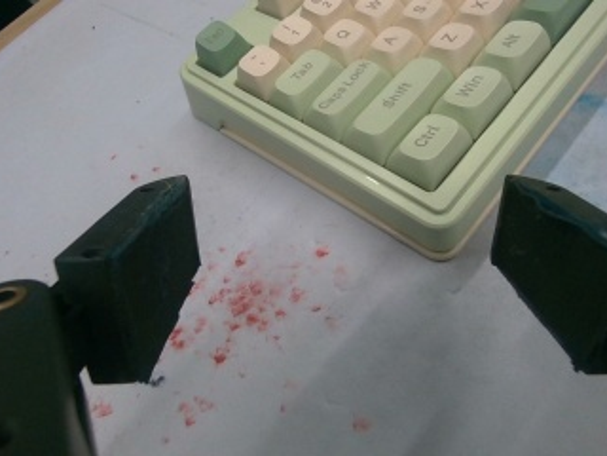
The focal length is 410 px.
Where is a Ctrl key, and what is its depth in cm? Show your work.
Pixel: (435, 147)
Edges: (407, 179), (454, 122)
Size in the image = sqrt((454 - 407)^2 + (179 - 122)^2) = 74 px
Actual size ≈ 2.2 cm
Distance = focal length * actual size / size in the image = 410 * 2.2 / 74 = 12.2 cm
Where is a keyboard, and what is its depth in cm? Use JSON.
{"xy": [401, 99], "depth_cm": 13.4}
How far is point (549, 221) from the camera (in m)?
0.083
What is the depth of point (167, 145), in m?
0.204
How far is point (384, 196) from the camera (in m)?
0.129
